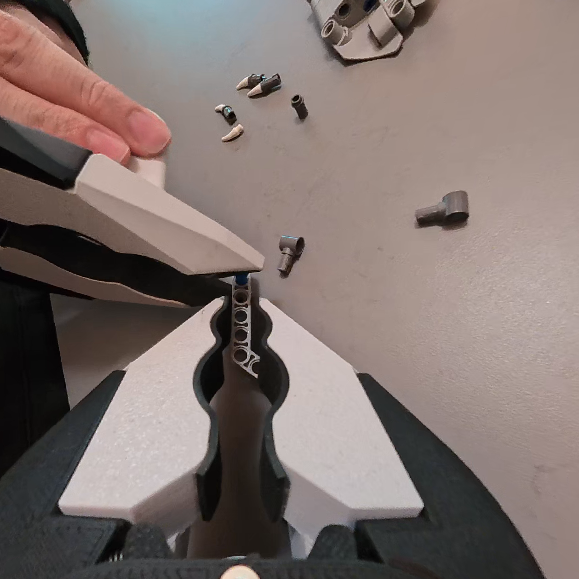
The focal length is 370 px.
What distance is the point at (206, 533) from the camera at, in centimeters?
The camera is 13.1 cm from the point at (206, 533).
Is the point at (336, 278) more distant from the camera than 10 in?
no
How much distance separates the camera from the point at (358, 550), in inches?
It's 2.3 in away.
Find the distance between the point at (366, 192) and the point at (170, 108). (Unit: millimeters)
I get 154 mm.
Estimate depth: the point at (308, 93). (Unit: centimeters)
19.3 cm from the camera.
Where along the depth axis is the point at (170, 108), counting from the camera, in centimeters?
24.2 cm or so.
